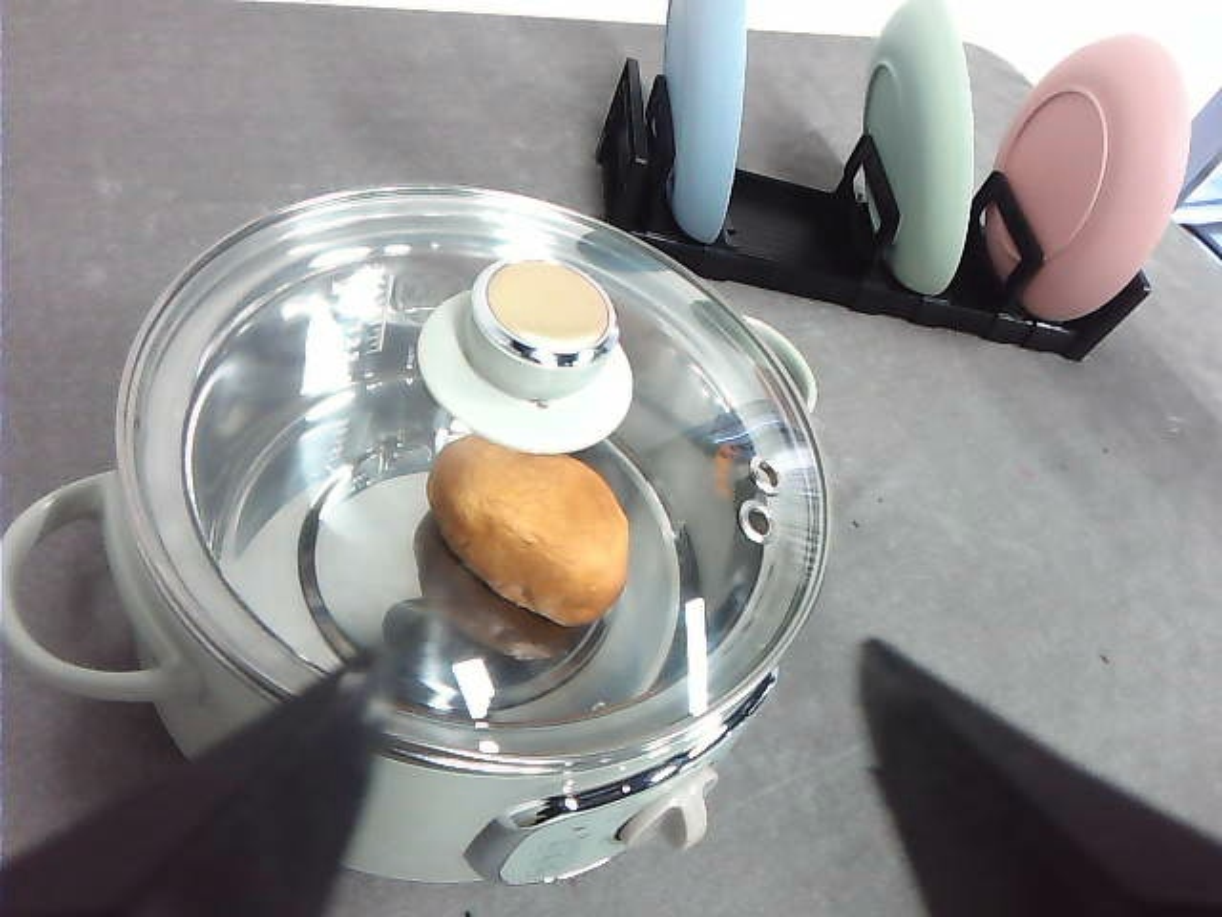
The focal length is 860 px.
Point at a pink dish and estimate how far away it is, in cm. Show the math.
Position in the image: (1089, 176)
Edges: (1078, 50), (1117, 293)
Size in the image = √((1117 − 1078)² + (293 − 50)²) = 246 px
Actual size ≈ 17.1 cm
Distance from the camera = focal length × actual size ÷ size in the image = 860 × 17.1 ÷ 246 = 59.8 cm
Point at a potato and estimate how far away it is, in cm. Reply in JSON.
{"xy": [531, 530], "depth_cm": 33.5}
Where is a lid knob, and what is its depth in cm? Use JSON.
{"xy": [545, 325], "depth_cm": 25.9}
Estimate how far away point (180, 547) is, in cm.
24.9
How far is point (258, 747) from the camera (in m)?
0.094
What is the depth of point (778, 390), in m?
0.361
